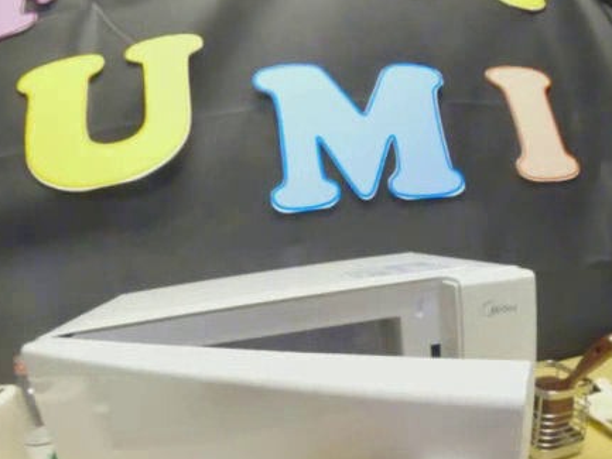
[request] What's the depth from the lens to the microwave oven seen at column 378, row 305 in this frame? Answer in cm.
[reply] About 37.7 cm from the camera.
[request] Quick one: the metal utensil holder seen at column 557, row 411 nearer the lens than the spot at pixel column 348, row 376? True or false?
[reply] false
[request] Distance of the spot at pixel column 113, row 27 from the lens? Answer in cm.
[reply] It's roughly 79.8 cm from the lens.
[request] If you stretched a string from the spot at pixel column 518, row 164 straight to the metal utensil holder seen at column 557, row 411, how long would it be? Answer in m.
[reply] I get 0.606 m.
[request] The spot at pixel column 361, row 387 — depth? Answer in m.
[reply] Somewhere near 0.144 m.
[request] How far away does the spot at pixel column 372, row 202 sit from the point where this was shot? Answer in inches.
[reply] Approximately 32.0 in.
